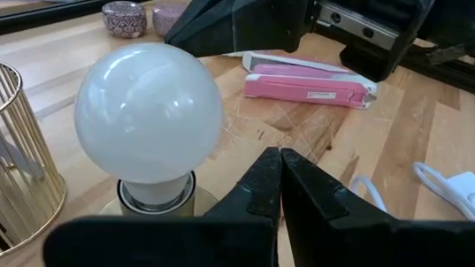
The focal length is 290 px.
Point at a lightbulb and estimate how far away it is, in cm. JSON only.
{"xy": [149, 108], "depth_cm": 9.7}
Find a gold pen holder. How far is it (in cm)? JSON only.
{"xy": [11, 184], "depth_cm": 16.7}
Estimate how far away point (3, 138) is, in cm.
15.0
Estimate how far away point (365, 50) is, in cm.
16.8
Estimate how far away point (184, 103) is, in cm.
10.2
